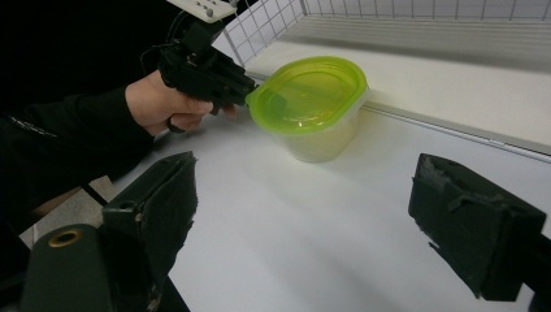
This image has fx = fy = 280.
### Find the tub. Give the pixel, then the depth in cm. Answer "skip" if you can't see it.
(312, 98), 25 centimetres

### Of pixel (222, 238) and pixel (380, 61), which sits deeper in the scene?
pixel (380, 61)

